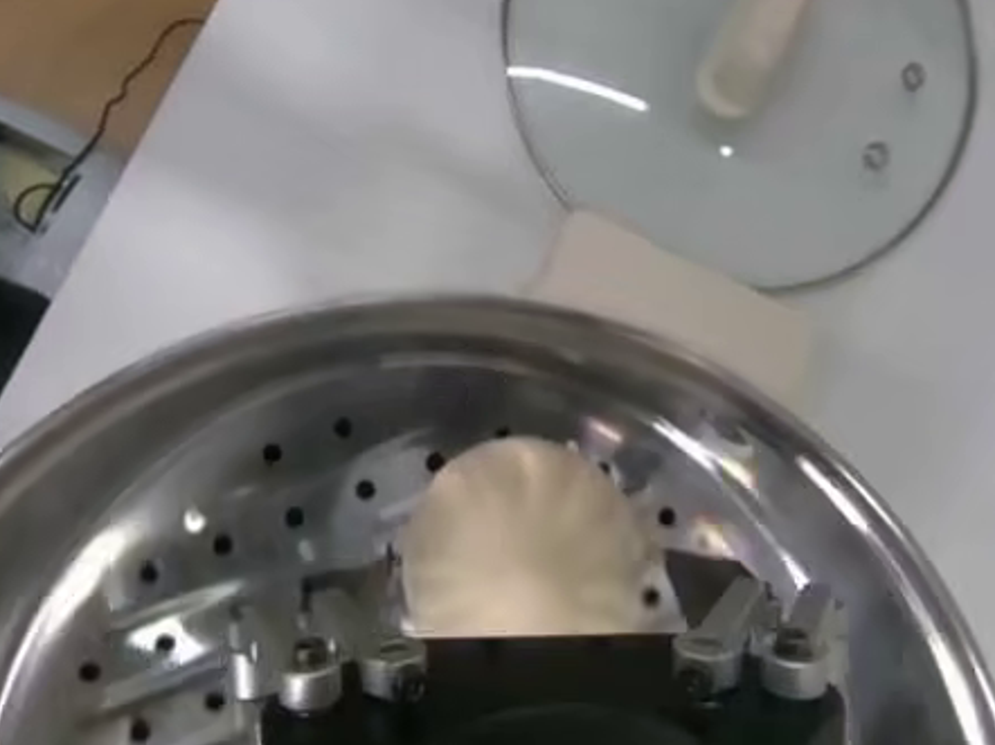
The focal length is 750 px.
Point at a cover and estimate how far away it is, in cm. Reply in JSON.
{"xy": [802, 140], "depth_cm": 43.2}
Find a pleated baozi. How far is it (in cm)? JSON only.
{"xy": [512, 532], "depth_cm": 23.3}
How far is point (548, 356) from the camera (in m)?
0.26
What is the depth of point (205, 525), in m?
0.26
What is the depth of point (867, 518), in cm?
23.2
